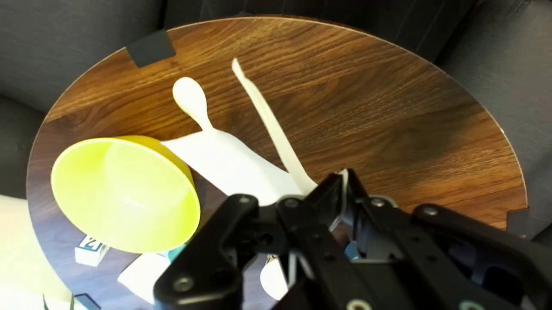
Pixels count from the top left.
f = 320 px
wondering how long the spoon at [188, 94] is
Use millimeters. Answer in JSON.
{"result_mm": 70}
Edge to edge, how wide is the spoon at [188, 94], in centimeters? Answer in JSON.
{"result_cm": 3.2}
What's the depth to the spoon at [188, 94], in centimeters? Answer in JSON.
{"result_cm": 36.9}
